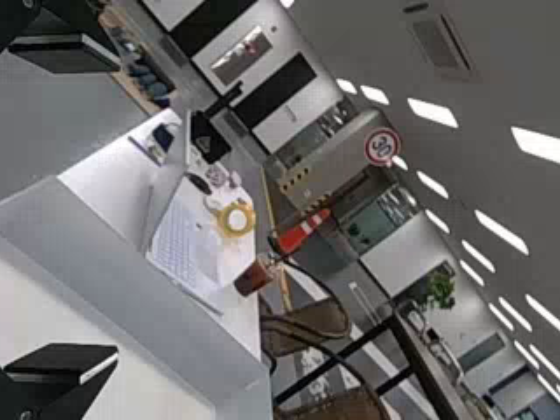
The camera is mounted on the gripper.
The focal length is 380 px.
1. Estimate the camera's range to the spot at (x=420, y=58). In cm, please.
approx. 437 cm
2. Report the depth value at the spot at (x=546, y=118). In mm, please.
approx. 2959 mm
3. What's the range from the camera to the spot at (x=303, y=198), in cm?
approx. 846 cm
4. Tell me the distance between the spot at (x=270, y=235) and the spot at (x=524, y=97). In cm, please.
approx. 301 cm
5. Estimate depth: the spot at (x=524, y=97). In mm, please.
approx. 3045 mm
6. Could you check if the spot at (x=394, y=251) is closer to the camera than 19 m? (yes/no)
yes
